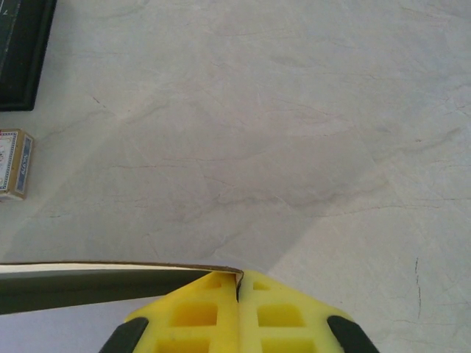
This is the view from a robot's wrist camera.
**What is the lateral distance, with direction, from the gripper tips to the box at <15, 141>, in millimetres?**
left by 185

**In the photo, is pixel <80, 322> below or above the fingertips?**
below

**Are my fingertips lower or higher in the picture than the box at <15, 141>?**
lower

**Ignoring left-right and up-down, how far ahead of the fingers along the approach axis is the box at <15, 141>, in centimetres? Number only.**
16

